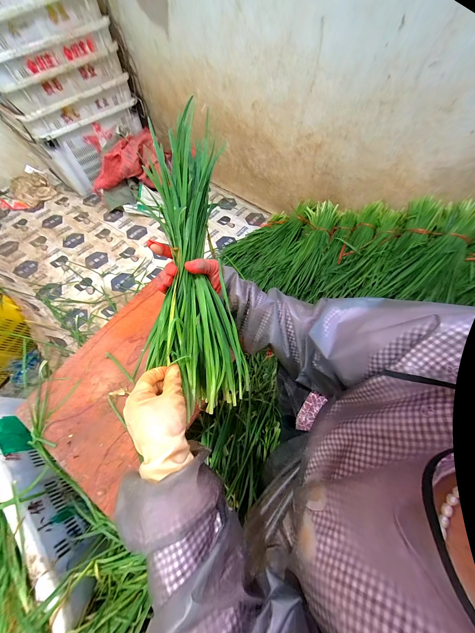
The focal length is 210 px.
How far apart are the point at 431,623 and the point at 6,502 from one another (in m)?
0.74

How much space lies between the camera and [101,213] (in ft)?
4.83

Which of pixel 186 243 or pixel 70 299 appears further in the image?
pixel 70 299

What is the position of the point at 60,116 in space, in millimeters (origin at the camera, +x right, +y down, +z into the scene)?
(-1057, -1191, 1234)

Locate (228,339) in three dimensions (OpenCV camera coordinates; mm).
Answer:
(-16, 42, 368)

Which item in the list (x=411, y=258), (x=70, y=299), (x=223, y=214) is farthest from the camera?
(x=223, y=214)

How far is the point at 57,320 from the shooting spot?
103.1 centimetres

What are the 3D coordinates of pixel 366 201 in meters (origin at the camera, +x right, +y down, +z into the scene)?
(0.618, -0.550, 0.992)

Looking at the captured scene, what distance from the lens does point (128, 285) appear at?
44.60 inches

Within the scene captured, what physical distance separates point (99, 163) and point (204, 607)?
6.664 ft

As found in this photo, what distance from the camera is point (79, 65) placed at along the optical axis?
3.957 ft

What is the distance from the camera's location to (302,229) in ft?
3.62

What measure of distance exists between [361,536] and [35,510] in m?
0.73

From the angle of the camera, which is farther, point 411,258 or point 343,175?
point 343,175

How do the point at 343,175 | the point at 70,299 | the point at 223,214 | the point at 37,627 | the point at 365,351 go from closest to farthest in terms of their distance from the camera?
1. the point at 365,351
2. the point at 37,627
3. the point at 343,175
4. the point at 70,299
5. the point at 223,214

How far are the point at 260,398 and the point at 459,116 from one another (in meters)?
1.05

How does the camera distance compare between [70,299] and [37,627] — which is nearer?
[37,627]

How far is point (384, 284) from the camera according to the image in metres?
0.81

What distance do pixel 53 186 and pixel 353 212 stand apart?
2.15m

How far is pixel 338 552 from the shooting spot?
0.20 meters

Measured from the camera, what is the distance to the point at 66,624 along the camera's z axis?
0.38 m

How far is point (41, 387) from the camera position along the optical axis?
1.763 ft

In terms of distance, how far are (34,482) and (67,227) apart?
4.834ft
